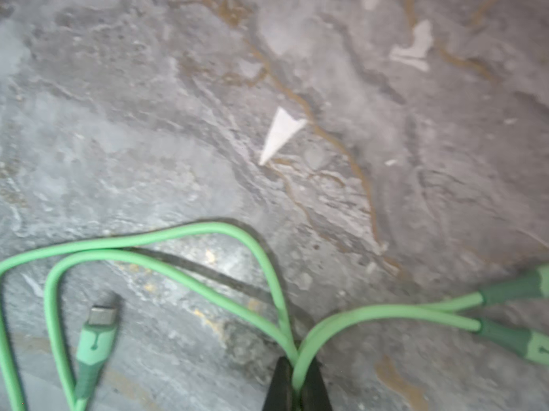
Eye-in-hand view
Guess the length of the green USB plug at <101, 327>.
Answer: 4.0 cm
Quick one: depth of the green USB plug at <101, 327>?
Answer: 10.3 cm
